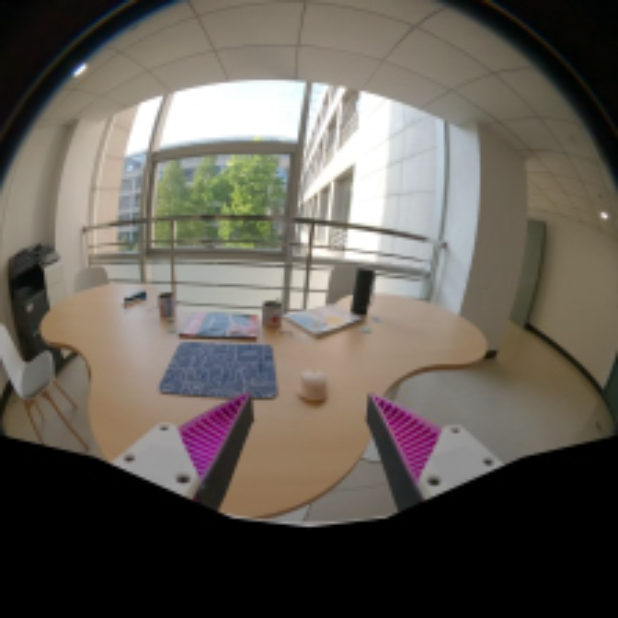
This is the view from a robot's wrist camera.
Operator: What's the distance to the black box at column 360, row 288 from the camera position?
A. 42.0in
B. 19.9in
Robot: A. 42.0in
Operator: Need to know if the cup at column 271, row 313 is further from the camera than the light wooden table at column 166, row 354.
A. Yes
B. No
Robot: A. Yes
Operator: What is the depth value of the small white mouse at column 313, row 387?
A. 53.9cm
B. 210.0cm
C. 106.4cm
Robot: A. 53.9cm
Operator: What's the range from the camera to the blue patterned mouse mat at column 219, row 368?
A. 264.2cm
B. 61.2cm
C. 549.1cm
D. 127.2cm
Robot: B. 61.2cm
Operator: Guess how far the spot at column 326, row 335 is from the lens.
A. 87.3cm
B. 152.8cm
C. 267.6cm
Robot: A. 87.3cm
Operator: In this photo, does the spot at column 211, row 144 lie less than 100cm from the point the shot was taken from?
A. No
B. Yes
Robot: A. No
